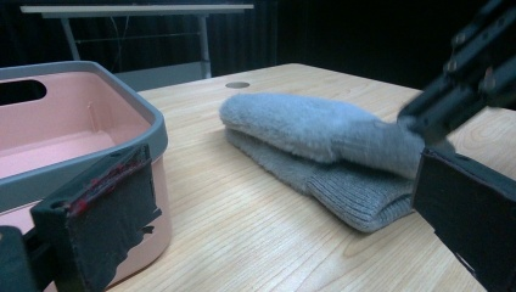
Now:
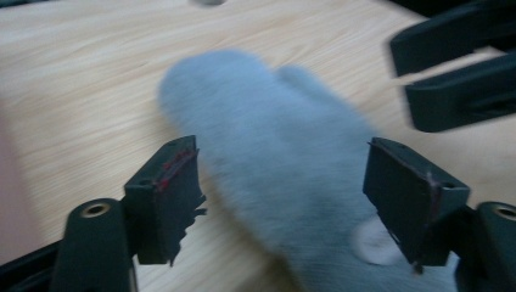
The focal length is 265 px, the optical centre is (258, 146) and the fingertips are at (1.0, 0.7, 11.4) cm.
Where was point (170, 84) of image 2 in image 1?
[233, 102]
